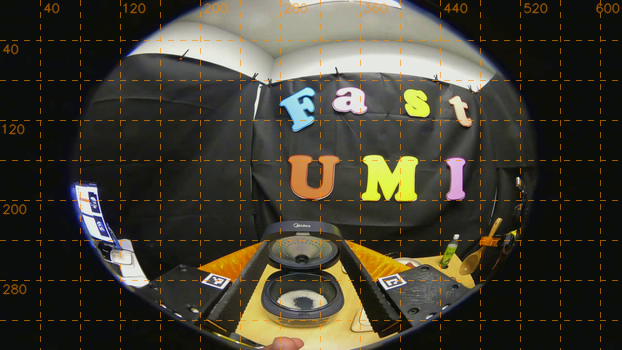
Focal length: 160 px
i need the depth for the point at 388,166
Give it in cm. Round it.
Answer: About 81 cm
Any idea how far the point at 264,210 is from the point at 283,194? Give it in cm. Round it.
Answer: About 20 cm
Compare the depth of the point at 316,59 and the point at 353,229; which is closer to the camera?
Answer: The point at 353,229
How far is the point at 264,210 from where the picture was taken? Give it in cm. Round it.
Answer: About 102 cm
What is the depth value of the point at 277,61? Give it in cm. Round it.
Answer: About 127 cm
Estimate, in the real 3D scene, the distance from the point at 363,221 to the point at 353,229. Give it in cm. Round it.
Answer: About 9 cm
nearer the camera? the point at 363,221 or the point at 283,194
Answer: The point at 363,221
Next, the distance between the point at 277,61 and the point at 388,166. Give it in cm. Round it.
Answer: About 172 cm
